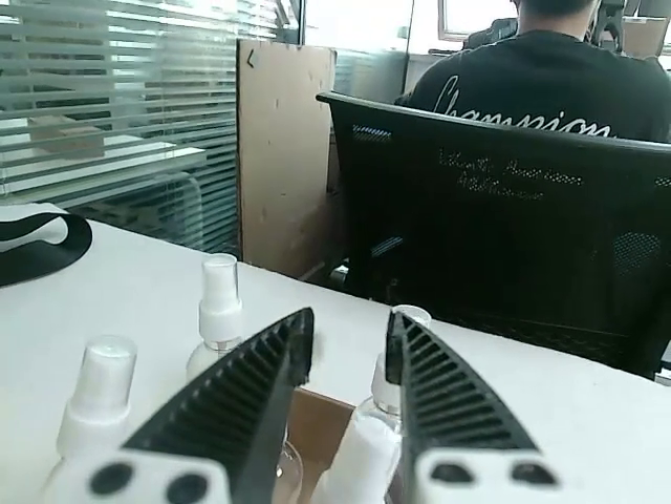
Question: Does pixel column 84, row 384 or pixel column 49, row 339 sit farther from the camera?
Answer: pixel column 49, row 339

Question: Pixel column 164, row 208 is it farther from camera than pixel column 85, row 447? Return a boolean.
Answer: true

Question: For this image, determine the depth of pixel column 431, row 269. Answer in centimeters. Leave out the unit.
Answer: 65

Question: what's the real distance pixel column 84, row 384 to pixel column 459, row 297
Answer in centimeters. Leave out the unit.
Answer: 55

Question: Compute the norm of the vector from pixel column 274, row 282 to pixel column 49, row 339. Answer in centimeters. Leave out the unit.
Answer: 22

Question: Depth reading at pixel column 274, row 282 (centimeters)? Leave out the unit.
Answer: 53

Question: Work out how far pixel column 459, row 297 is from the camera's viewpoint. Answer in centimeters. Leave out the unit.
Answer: 66

